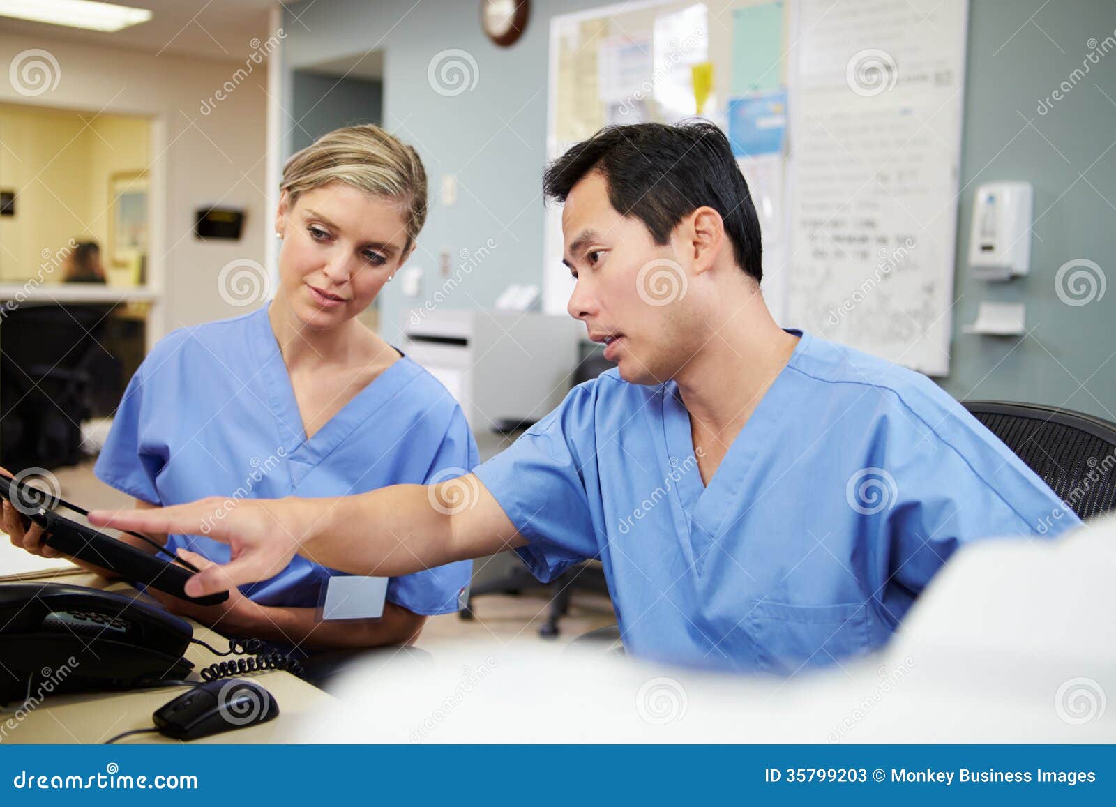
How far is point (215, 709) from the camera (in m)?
0.944
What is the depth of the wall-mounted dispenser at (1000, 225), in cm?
268.6
